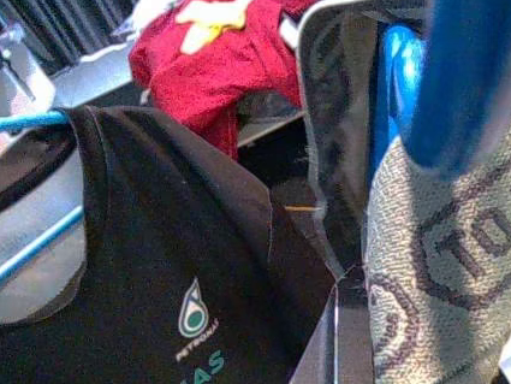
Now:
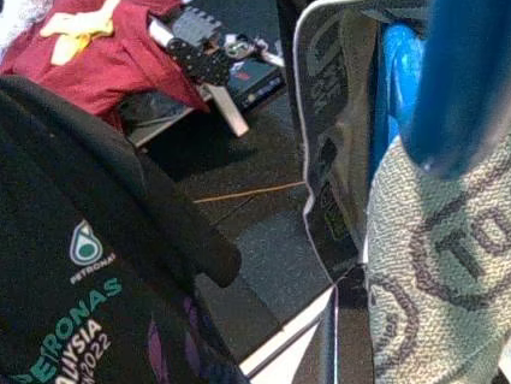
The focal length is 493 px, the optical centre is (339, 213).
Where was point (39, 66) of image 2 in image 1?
[169, 53]
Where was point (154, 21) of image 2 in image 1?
[286, 19]
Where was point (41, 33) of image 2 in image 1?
[176, 18]
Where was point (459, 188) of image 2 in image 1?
moved
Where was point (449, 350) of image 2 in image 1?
moved
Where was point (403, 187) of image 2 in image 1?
moved
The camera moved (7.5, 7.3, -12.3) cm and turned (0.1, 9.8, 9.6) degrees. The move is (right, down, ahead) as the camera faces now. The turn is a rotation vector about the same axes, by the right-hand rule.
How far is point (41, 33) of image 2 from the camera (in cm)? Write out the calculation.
Match in image 1: (176, 18)
Lens distortion: small
Corrected for the turn = (176, 18) rotated by (-0.1, -9.8, -9.6) degrees = (42, 43)
Shift in y = 43 - 33 = 10 px
Pixels from centre = 43 - 213 = -170 px
Depth = (focal length × move down - pixels from centre × move ahead) / shift = (493 × 7.3 - (-170) × (-12.3)) / 10 = (3598.9 - 2091) / 10 = 1507.9 / 10 = 150.8 cm
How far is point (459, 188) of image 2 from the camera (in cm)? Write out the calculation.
Match in image 1: it moved, so can't triangulate
Estimated depth ≈ 6.1 cm
